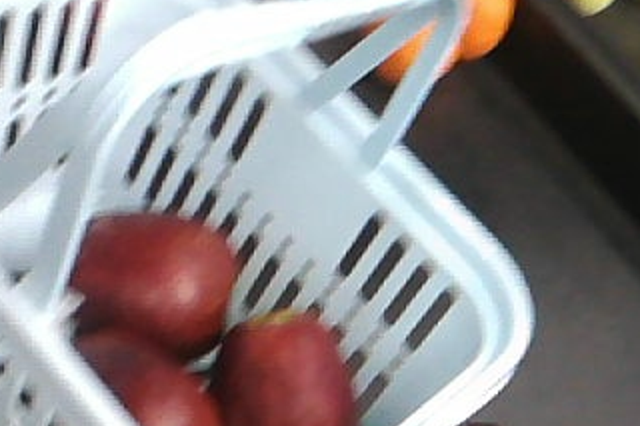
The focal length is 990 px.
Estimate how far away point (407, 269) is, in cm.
45.9
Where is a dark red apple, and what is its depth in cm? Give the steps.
Position in the image: (153, 275)
Edge pixels: (138, 335), (169, 215)
Apparent span = √((169 - 138)² + (335 - 215)²) = 124 px
Real span ≈ 5.8 cm
Distance = focal length · real span / apparent span = 990 · 5.8 / 124 = 46.3 cm
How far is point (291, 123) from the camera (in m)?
0.470
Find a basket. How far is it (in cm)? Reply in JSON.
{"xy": [29, 89], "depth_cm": 47.1}
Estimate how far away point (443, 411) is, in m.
0.377
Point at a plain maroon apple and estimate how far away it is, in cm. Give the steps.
Position in the image: (281, 379)
Edge pixels: (222, 411), (351, 385)
Apparent span = √((351 - 222)² + (411 - 385)²) = 132 px
Real span ≈ 6.0 cm
Distance = focal length · real span / apparent span = 990 · 6.0 / 132 = 45.0 cm
